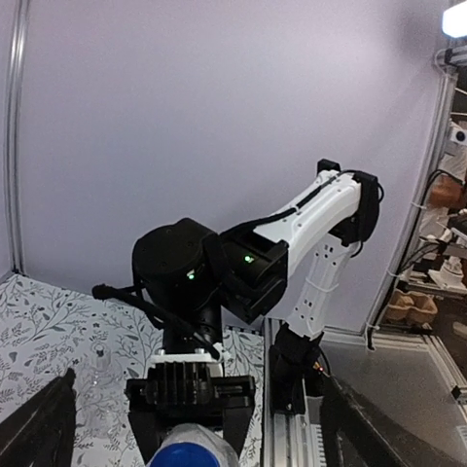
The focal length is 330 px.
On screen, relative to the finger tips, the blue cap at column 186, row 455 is lower.
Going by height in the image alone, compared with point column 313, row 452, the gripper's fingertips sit higher.
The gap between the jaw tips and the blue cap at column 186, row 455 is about 1.8 in.
